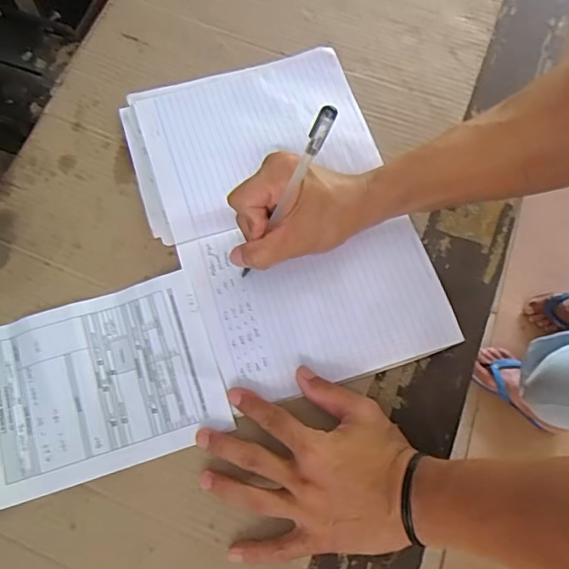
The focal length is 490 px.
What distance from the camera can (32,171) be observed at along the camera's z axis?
0.455m

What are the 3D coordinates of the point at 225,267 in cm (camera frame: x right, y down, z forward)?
(-5.3, -1.5, 43.5)

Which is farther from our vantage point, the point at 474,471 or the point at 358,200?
the point at 358,200

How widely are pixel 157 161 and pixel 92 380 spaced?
21.1cm

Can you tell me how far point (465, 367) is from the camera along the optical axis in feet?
1.379

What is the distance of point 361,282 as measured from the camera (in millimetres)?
434

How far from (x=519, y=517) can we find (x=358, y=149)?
338 mm

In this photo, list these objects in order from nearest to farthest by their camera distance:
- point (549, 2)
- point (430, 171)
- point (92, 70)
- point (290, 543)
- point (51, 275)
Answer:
point (290, 543), point (430, 171), point (51, 275), point (92, 70), point (549, 2)

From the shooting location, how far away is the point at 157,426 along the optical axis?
1.301 ft

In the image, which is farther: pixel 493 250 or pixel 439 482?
pixel 493 250

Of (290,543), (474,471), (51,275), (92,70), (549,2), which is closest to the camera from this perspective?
(474,471)

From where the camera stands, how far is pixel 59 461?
38.2 cm

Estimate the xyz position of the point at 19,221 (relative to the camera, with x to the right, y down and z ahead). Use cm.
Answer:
(-24.6, -5.9, 43.9)

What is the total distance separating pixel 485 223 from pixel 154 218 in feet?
1.002

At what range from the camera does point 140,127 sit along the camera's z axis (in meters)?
0.472

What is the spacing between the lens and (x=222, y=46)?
1.682ft

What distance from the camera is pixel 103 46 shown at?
49.7 centimetres

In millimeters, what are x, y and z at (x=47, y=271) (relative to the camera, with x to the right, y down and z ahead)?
(-215, -12, 431)

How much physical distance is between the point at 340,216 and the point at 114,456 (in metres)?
0.263

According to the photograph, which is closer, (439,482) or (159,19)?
(439,482)

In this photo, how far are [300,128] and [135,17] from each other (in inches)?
8.55

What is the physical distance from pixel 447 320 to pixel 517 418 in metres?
0.935

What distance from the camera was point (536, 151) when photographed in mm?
379
